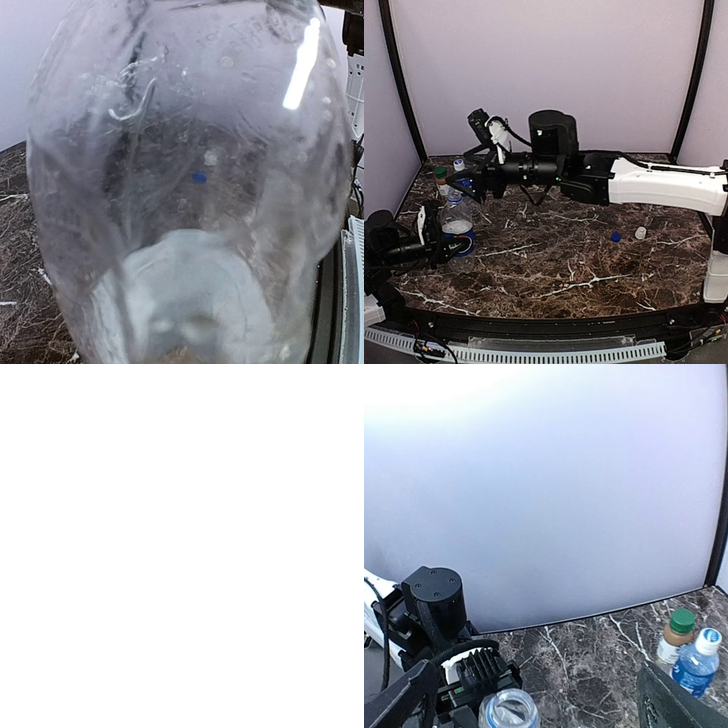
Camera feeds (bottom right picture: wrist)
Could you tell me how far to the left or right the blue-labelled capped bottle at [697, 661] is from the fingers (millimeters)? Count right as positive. 213
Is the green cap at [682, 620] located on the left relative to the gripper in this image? No
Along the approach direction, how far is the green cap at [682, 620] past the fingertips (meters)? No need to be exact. 0.20
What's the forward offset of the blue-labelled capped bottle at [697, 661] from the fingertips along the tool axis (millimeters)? 120
